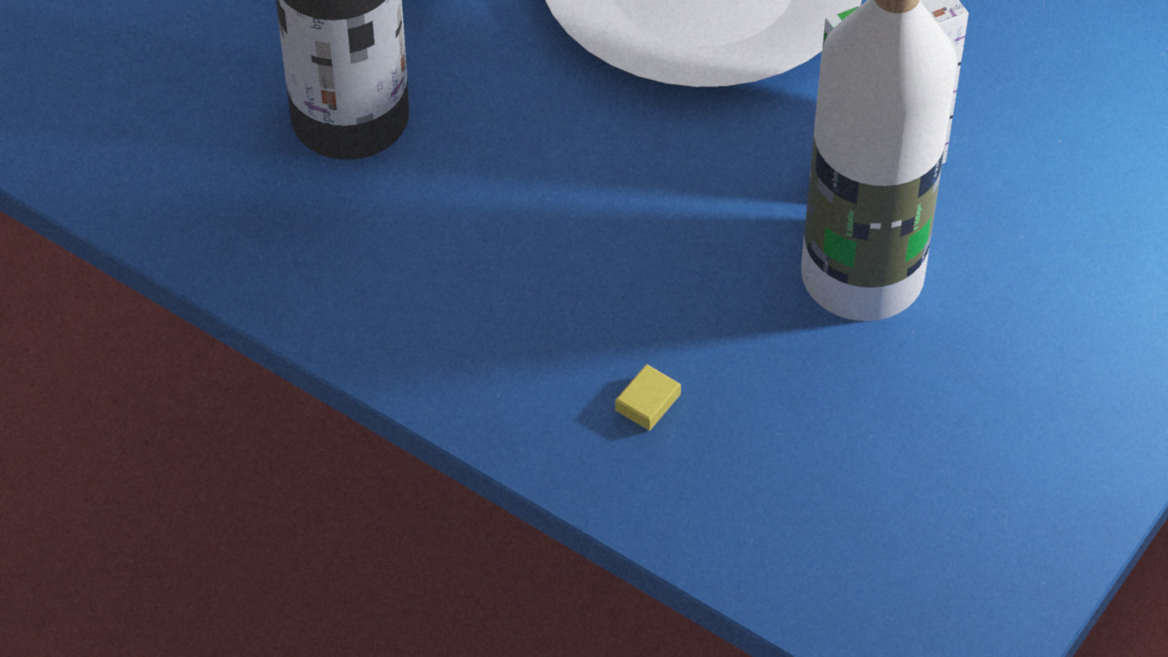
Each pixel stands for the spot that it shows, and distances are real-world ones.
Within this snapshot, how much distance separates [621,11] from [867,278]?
33.3cm

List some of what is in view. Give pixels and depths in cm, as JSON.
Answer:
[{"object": "block", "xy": [647, 397], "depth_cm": 212.7}]

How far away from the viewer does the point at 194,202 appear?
2.244 meters

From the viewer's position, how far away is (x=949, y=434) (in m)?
2.127

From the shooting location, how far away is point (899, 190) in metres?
2.063

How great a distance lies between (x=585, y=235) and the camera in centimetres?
222.6

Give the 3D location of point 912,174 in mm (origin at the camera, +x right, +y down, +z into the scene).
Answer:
(218, -102, 2053)

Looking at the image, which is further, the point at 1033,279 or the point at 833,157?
the point at 1033,279

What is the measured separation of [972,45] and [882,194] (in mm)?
307

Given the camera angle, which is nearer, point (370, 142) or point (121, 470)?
point (370, 142)

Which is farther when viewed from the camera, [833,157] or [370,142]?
[370,142]

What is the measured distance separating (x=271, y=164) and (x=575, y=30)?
9.81 inches

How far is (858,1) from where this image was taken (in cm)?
232.7

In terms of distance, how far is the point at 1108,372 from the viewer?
215.7cm

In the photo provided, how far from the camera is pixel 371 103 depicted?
7.289 feet

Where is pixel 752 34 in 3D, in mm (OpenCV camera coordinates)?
(127, -221, 2330)

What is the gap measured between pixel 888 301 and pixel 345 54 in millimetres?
417

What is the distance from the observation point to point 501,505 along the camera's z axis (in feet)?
6.967
